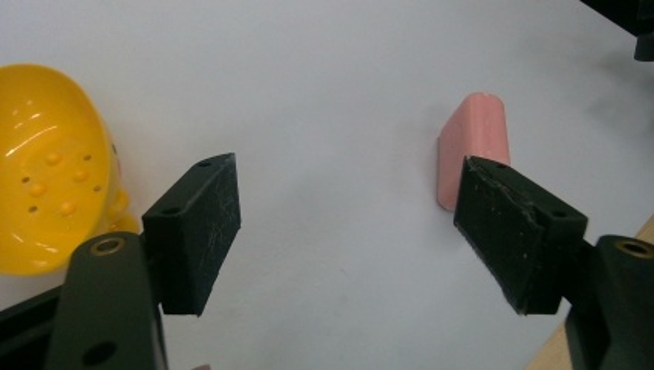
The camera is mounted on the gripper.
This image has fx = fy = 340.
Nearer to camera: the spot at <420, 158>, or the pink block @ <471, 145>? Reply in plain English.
In the comparison between the spot at <420, 158> and the pink block @ <471, 145>, the closer to the camera is the pink block @ <471, 145>.

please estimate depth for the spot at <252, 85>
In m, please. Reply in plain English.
The camera is separated from the spot at <252, 85> by 0.280 m.

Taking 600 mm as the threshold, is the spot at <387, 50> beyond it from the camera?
no

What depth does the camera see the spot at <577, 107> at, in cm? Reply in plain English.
The spot at <577, 107> sits 33.5 cm from the camera.

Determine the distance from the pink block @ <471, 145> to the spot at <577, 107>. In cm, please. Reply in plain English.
The actual distance between the pink block @ <471, 145> and the spot at <577, 107> is close to 20.4 cm.

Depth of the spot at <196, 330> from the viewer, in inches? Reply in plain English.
The camera sees the spot at <196, 330> at a depth of 7.2 in.

